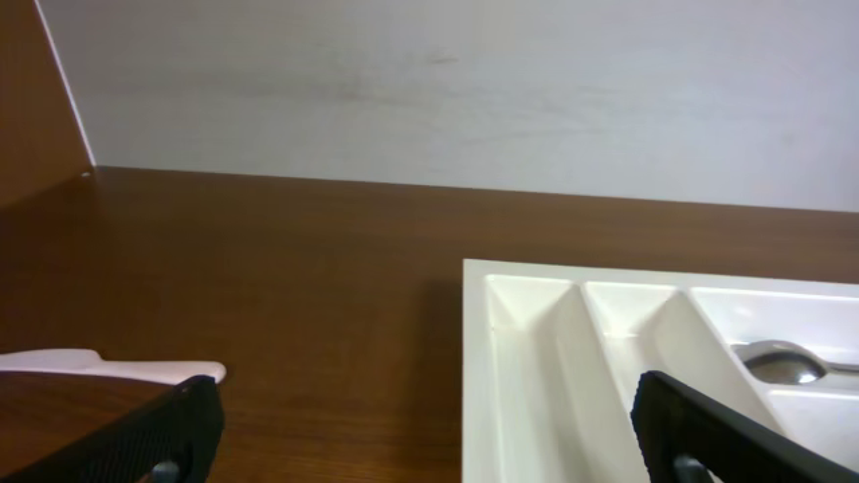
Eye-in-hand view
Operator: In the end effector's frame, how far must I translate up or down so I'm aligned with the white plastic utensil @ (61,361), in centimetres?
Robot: down 14.6 centimetres
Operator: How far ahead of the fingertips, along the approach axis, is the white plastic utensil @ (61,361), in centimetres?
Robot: 17.5 centimetres
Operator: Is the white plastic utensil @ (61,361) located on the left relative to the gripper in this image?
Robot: yep
